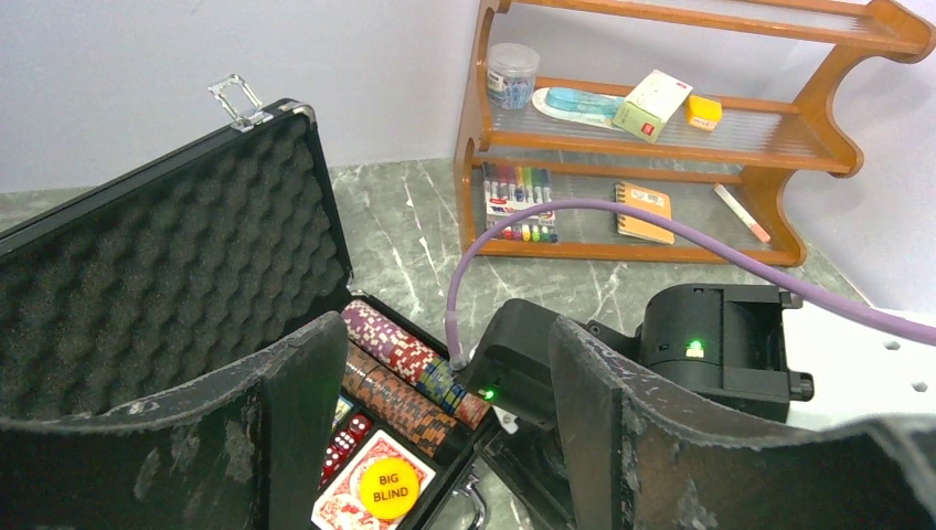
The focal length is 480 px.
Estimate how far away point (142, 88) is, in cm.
53.8
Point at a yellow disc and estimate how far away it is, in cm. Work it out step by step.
Location: (387, 480)
Edge pixels: (362, 502), (416, 475)
Span in the image = √((416 - 362)² + (502 - 475)²) = 60 px
True span ≈ 4.8 cm
Distance = focal length · true span / span in the image = 480 · 4.8 / 60 = 38.4 cm
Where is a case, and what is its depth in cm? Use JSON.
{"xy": [163, 275], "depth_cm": 34.2}
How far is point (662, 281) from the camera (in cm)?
63.9
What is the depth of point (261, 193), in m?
0.384
